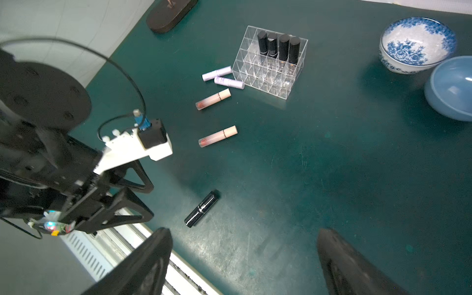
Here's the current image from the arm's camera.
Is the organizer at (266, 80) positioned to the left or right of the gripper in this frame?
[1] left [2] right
[2]
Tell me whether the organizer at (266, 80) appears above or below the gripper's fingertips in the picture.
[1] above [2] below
[1]
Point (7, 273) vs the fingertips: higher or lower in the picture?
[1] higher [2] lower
[2]
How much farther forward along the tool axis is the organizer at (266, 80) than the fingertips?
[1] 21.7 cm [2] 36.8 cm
[2]
